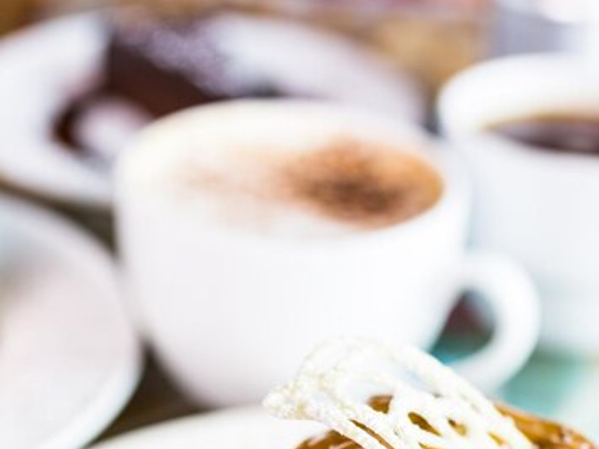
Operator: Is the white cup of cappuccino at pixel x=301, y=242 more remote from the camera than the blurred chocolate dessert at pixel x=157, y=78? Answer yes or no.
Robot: no
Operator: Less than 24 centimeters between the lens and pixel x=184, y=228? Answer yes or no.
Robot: no
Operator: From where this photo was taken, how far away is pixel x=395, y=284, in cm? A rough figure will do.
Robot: 54 centimeters
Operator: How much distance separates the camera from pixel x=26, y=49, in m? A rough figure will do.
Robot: 0.72 meters
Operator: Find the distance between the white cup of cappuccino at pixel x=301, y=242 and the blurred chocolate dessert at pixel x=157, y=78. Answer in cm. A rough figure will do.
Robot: 20 centimeters
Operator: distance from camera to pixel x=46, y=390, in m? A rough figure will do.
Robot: 0.53 meters
